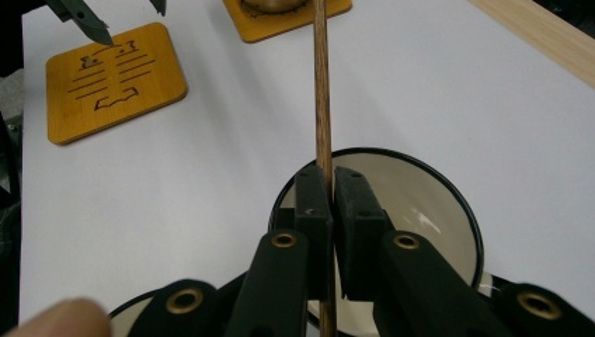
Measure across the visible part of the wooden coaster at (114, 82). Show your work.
Physical span: about 14.2 cm
Edges: (48, 104), (176, 58)
Apparent span = sqrt((176 - 48)^2 + (104 - 58)^2) = 136 px
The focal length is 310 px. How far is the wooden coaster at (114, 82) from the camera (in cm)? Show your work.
Depth = focal length * physical span / apparent span = 310 * 14.2 / 136 = 32.4 cm
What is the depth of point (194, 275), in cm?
22.3
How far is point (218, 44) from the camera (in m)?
0.354
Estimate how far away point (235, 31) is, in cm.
36.3
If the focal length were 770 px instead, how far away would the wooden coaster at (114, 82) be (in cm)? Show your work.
Depth = focal length * physical span / apparent span = 770 * 14.2 / 136 = 80.4 cm
